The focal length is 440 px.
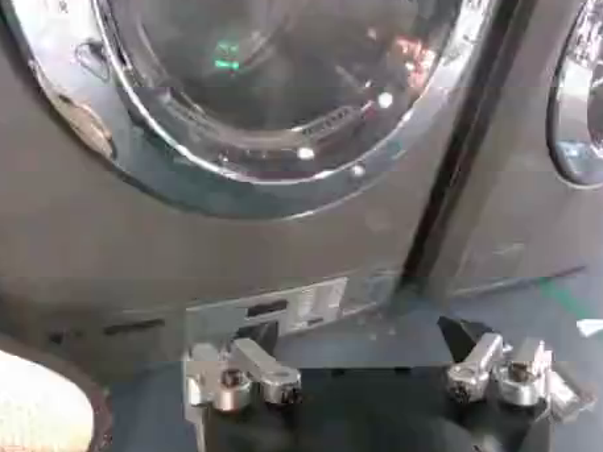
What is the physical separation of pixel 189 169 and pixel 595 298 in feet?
3.558

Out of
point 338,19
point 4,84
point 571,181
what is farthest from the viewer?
point 571,181

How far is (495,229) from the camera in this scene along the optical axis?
87.3 centimetres

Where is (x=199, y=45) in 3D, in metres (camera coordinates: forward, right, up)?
(0.524, -0.117, 0.211)

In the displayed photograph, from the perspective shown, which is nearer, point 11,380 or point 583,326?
point 11,380

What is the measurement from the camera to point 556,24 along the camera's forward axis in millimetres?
652

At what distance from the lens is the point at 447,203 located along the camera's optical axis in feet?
2.682

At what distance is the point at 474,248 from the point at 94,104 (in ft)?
2.389

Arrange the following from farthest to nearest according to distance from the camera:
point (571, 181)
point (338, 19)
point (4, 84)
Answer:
1. point (571, 181)
2. point (338, 19)
3. point (4, 84)

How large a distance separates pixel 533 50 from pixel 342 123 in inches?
13.38

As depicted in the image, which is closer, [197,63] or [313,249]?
[197,63]

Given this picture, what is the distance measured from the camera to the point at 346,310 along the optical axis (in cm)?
83.4

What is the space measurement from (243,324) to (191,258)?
16.7 centimetres

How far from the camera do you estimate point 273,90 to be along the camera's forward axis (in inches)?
23.66

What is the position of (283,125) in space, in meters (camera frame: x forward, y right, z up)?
(0.633, -0.025, 0.144)

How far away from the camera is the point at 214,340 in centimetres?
70.7

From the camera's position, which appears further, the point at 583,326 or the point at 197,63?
the point at 583,326

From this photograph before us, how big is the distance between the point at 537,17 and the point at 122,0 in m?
0.582

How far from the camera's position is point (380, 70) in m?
0.630

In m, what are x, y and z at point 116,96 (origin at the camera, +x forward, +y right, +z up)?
(0.442, -0.178, 0.126)

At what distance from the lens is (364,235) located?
29.36 inches

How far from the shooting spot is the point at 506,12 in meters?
0.651

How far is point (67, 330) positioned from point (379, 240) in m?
0.490
